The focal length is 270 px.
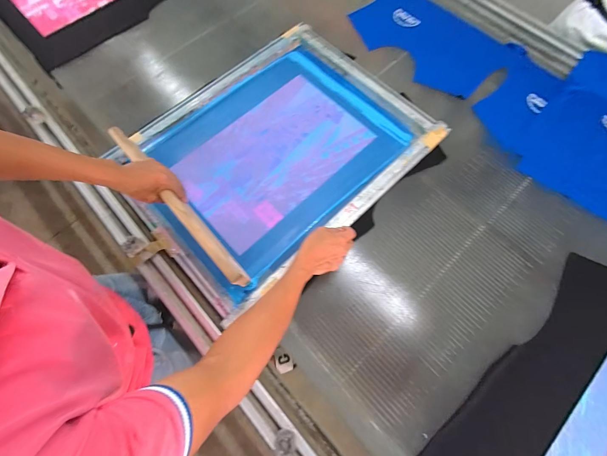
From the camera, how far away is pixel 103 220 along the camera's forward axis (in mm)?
634

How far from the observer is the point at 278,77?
31.78 inches

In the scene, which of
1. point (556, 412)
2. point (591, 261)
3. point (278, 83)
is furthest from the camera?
point (278, 83)

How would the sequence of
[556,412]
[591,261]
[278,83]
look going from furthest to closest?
1. [278,83]
2. [591,261]
3. [556,412]

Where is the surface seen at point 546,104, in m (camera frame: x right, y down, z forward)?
(0.693, -0.353, 0.784)

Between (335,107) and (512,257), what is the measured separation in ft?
1.919

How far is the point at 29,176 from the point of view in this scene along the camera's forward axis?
43.4 centimetres

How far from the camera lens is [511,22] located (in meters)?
0.844

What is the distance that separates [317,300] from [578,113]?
0.893 metres

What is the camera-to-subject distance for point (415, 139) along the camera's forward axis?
76.3 centimetres

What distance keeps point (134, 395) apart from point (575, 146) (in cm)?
108.1

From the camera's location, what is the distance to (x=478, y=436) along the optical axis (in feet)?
1.708

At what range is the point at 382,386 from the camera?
1.837 ft

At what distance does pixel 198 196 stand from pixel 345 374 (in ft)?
1.760

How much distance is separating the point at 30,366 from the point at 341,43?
97.2 centimetres

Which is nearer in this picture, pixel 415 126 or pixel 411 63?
pixel 415 126

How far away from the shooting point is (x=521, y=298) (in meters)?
0.602

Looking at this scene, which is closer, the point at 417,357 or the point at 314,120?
the point at 417,357

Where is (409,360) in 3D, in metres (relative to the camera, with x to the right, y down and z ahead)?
(0.222, 0.277, 0.576)

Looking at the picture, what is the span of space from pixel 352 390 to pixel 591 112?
977 mm

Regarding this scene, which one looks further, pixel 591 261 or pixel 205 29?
pixel 205 29

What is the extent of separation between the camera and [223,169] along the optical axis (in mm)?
717

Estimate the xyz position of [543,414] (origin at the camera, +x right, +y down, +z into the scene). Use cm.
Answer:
(45.9, 35.6, 52.4)
